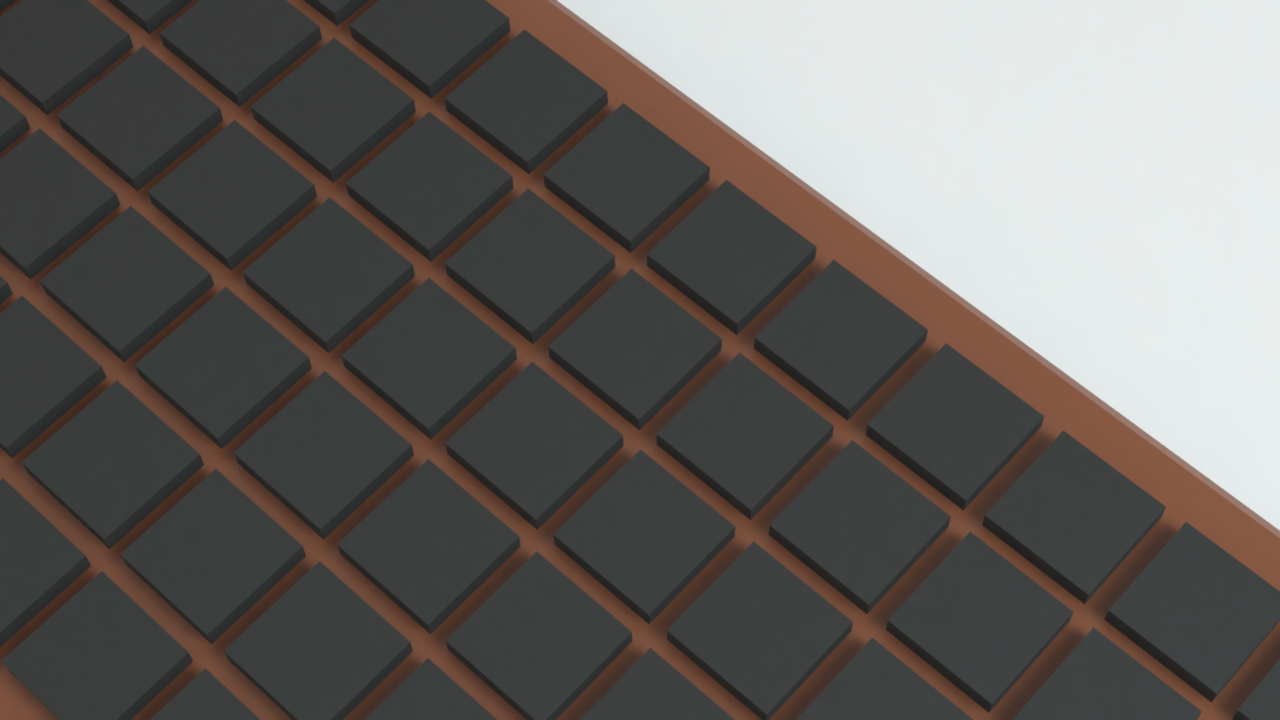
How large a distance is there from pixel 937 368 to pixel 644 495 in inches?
1.65

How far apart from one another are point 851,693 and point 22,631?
10.2 centimetres

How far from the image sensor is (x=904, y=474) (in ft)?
0.94

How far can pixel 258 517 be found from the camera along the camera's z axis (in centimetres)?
28.1

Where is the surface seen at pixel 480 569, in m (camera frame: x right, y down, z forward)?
(-0.020, 0.026, 0.277)

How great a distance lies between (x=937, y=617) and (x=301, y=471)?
0.08 meters

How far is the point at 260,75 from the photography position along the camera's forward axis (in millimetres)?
314

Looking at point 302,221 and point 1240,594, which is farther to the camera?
point 302,221

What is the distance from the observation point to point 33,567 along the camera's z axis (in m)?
0.28

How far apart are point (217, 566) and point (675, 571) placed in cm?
5.7

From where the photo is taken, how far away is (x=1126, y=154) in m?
0.33

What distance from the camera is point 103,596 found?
27.6 cm

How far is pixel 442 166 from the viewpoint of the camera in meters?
0.31

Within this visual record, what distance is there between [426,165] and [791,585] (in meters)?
0.08

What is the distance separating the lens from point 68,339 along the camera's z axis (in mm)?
293

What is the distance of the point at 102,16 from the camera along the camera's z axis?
0.32 m

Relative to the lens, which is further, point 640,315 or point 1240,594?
point 640,315

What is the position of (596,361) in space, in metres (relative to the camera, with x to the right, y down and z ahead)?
(-0.006, 0.000, 0.291)

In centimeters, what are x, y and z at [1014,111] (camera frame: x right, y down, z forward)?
(5.5, -3.6, 33.0)

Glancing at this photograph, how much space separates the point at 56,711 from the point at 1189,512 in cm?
14.1
